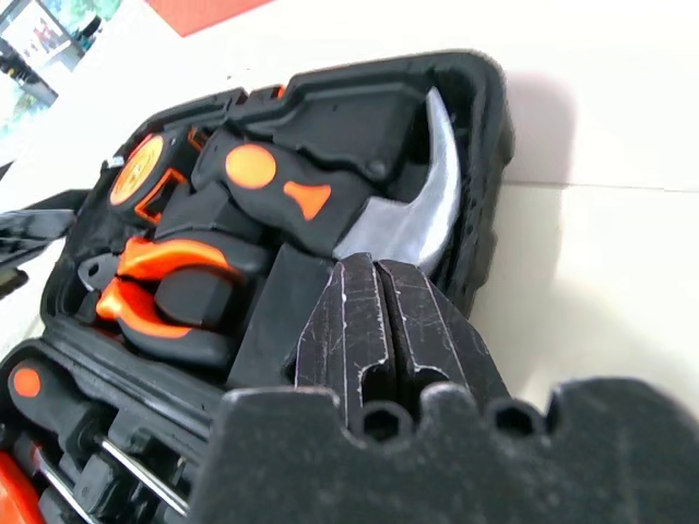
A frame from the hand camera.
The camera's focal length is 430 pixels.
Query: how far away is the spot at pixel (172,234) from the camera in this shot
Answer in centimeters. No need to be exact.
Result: 20
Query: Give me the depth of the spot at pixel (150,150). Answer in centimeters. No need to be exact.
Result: 24
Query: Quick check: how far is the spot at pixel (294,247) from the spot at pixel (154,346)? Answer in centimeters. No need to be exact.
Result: 7
